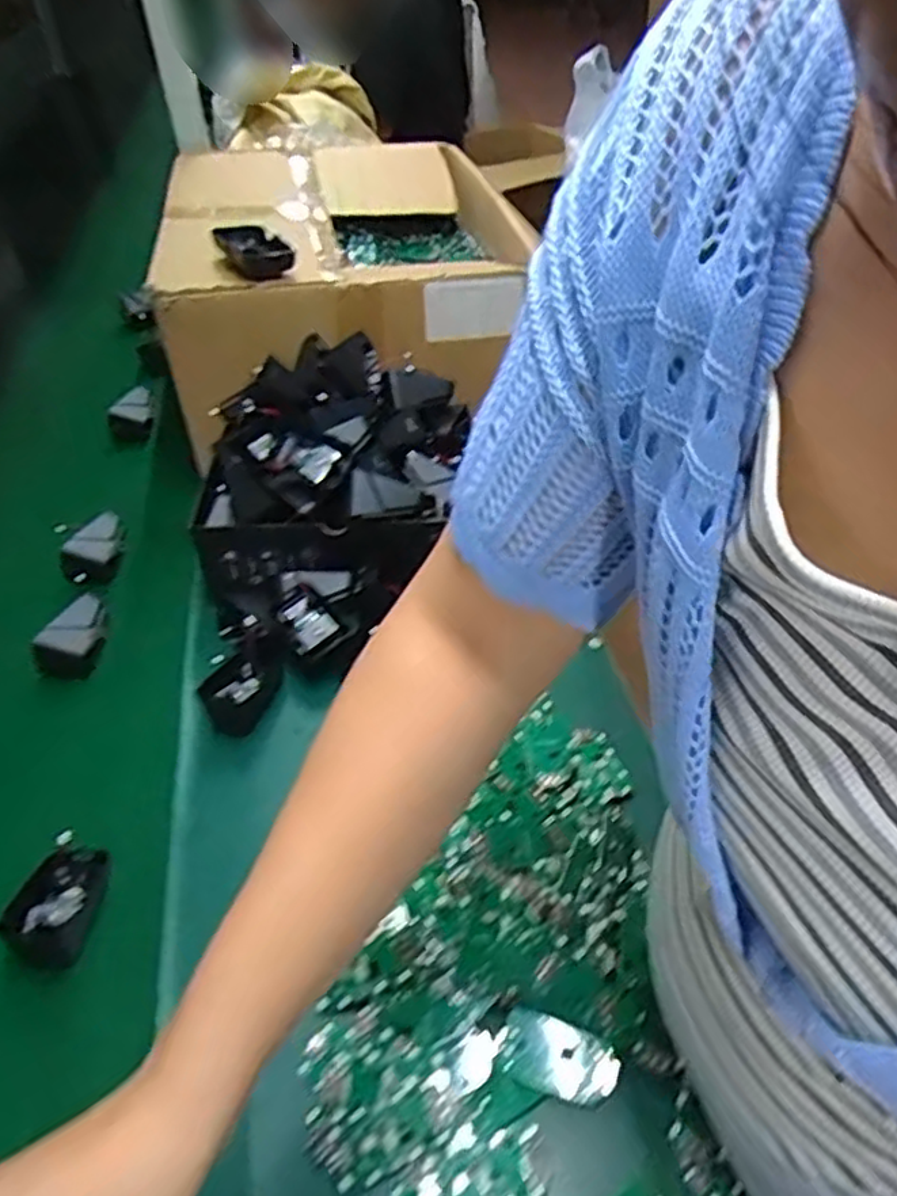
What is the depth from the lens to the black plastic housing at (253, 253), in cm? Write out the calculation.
Edge pixels: (221, 253), (295, 253)
Real size across the line of sight ≈ 7.1 cm
Apparent size = 295 − 221 = 74 px
Focal length ≈ 830 px
Depth = focal length × real size / apparent size = 830 × 7.1 / 74 = 79.6 cm
